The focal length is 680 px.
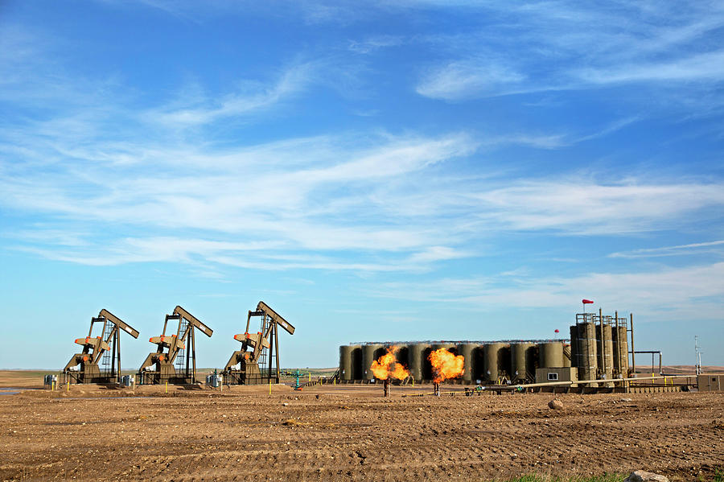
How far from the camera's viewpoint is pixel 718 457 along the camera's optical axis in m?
20.8

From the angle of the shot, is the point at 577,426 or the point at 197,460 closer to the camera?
the point at 197,460

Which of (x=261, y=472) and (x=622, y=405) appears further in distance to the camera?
(x=622, y=405)

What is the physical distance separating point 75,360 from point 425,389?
38780mm

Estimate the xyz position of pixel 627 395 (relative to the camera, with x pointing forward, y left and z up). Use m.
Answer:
(56.25, -21.94, -12.78)

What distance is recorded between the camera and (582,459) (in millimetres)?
20406

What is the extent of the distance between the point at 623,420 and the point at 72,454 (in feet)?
77.2

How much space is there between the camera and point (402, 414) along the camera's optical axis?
36.0 meters

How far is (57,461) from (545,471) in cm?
1436

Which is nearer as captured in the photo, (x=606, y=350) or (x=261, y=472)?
(x=261, y=472)

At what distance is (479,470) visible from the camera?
18.6 metres

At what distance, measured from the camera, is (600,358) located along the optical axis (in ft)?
206

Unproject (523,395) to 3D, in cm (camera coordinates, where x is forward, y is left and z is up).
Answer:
(5422, -1287, -1232)

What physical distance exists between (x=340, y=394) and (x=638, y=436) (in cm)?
3607

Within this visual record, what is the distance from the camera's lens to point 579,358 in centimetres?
6234

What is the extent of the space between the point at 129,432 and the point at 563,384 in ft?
133

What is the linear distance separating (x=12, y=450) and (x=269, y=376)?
49.9 m

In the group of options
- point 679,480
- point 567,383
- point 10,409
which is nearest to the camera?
point 679,480

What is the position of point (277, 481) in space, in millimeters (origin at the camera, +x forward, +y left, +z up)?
(17312, 2141, -6126)

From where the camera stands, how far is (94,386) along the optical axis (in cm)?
7006

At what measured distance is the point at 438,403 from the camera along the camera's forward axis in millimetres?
44625

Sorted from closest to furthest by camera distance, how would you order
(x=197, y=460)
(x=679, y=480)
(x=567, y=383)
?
(x=679, y=480) → (x=197, y=460) → (x=567, y=383)

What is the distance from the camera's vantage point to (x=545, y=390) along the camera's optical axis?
59.8 m
